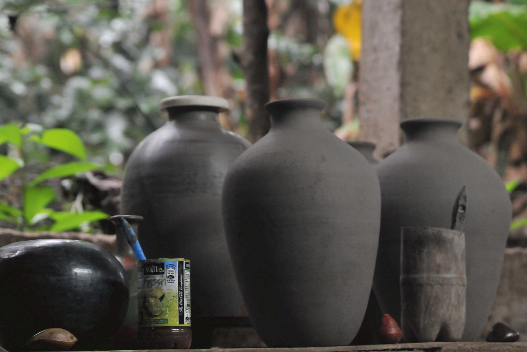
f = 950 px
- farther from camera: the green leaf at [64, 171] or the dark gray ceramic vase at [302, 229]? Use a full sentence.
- Of the pair the green leaf at [64, 171] and the dark gray ceramic vase at [302, 229], the one farther out is the green leaf.
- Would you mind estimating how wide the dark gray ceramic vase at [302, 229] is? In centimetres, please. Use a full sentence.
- Measured across, the dark gray ceramic vase at [302, 229] comes to 19.2 centimetres.
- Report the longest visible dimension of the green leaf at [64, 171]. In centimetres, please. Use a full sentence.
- Measured end to end, the green leaf at [64, 171] is approximately 12.1 centimetres.
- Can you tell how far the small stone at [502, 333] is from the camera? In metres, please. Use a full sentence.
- From where the picture was taken, the small stone at [502, 333] is about 1.334 metres away.
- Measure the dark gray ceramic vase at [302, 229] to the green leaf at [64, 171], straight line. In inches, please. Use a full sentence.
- In the real scene, the dark gray ceramic vase at [302, 229] and the green leaf at [64, 171] are separated by 23.7 inches, point to point.
